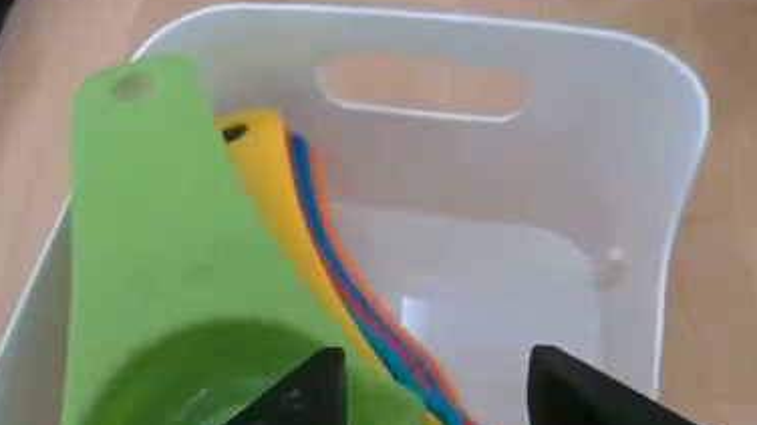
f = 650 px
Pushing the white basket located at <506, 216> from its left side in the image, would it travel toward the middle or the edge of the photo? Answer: the edge
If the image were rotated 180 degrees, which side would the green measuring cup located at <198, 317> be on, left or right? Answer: right
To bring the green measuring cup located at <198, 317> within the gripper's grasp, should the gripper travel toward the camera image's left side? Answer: yes
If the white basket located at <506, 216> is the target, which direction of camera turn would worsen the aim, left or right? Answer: left
